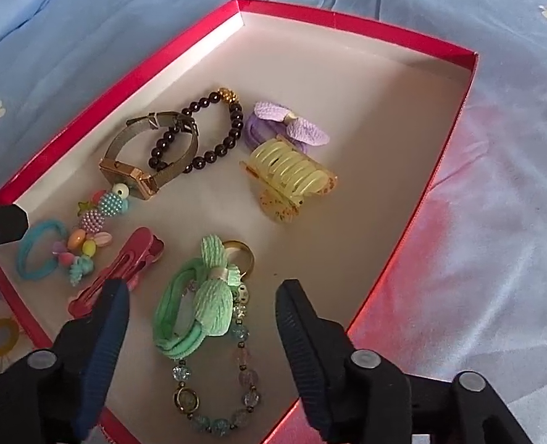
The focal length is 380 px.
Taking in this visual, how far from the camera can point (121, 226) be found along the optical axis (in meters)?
0.199

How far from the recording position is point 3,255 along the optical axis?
0.633 feet

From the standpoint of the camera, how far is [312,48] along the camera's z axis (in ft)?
0.898

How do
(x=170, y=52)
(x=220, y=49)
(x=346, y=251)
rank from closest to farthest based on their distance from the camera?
(x=346, y=251), (x=170, y=52), (x=220, y=49)

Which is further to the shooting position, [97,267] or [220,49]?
[220,49]

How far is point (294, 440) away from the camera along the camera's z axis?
0.127 m

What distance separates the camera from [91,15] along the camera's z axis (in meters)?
0.440

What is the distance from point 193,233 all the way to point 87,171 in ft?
0.320

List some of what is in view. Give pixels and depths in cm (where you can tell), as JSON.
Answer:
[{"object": "blue hair tie", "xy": [33, 252]}, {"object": "red tray", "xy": [355, 177], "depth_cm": 20.0}, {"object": "red clip", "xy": [123, 271]}, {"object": "green hair tie", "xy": [200, 306]}, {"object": "pale bead bracelet", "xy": [215, 389]}, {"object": "dark bead bracelet", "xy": [200, 135]}]

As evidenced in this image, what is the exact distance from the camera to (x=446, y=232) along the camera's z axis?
0.173 metres

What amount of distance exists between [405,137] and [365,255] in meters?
0.083

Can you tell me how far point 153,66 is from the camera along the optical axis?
10.01 inches

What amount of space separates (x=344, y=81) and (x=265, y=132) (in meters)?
0.077

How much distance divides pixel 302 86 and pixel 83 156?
0.159 meters

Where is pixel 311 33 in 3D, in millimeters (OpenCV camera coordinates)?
(35, -148, 276)

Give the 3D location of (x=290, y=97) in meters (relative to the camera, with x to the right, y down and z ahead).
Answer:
(0.013, -0.083, 0.245)

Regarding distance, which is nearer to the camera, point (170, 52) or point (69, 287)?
point (69, 287)

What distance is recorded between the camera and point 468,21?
0.263 meters
